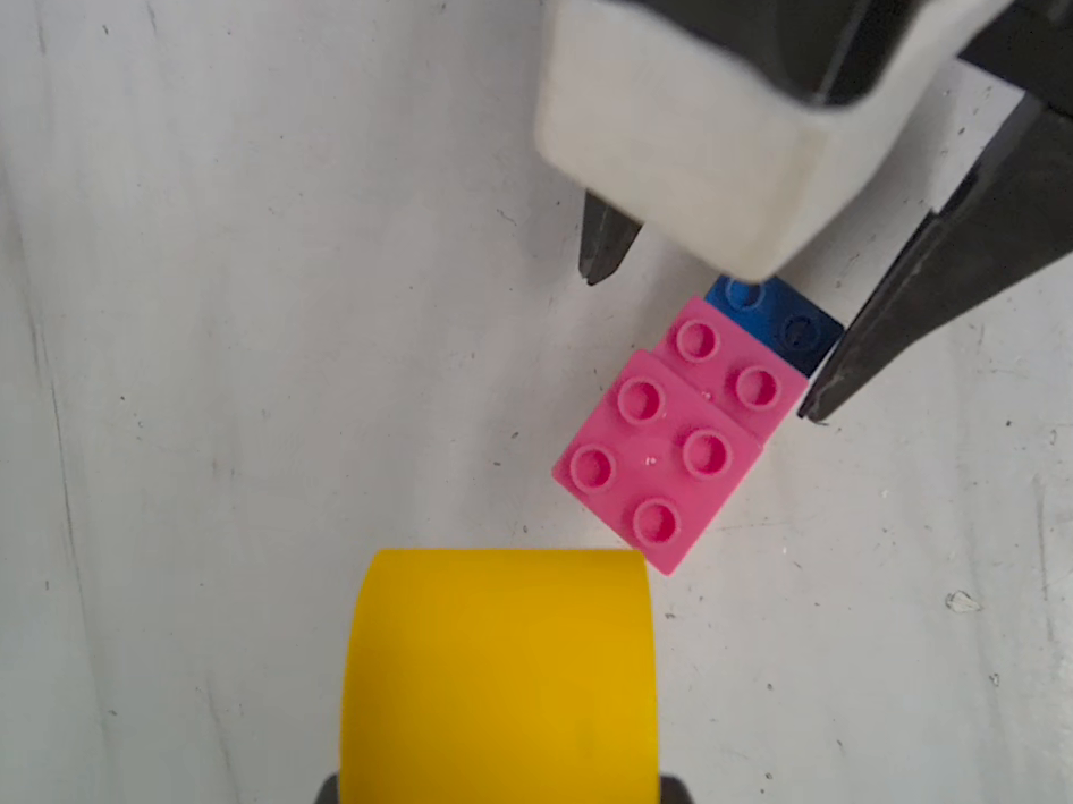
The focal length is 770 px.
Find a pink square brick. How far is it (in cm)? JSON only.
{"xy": [656, 459], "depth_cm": 16.3}
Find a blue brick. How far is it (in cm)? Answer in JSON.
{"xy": [769, 309], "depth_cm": 17.9}
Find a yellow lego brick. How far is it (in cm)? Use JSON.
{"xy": [497, 692], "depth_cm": 7.4}
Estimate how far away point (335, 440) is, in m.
0.252
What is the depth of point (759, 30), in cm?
6.2
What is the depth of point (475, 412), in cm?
24.0
